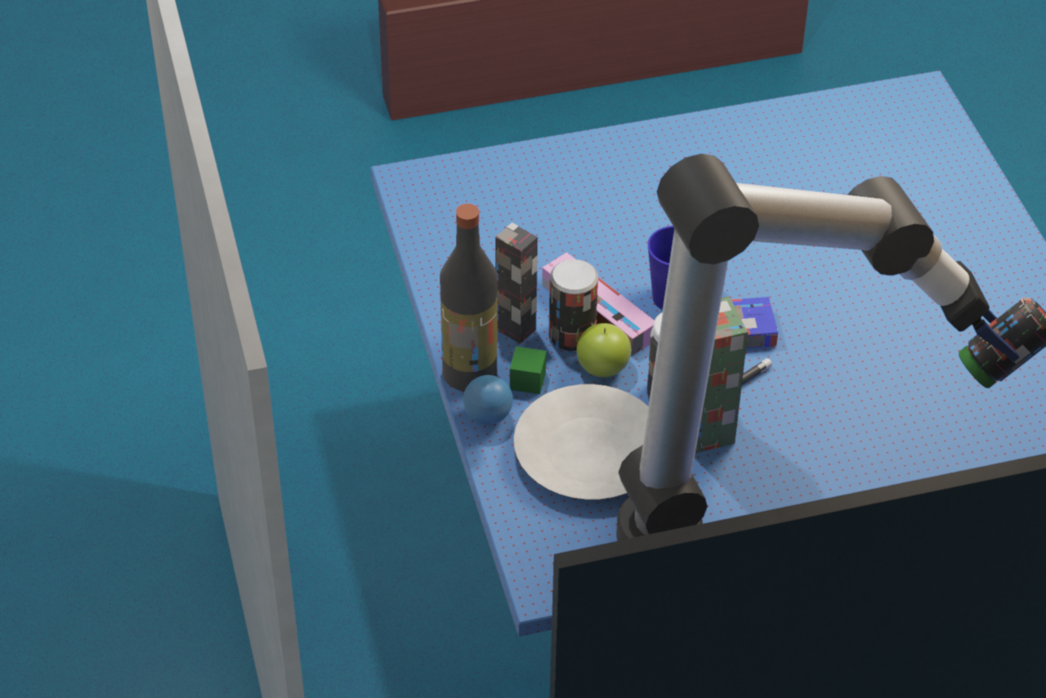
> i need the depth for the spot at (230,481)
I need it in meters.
3.18 metres
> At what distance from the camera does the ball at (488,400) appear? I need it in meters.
2.91 metres
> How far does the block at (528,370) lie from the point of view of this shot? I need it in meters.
2.96 metres
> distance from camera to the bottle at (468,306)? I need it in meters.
2.87 metres
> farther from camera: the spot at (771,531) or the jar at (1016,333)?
the jar at (1016,333)
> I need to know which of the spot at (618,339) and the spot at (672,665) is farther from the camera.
the spot at (618,339)
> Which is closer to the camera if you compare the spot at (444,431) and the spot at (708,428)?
the spot at (708,428)
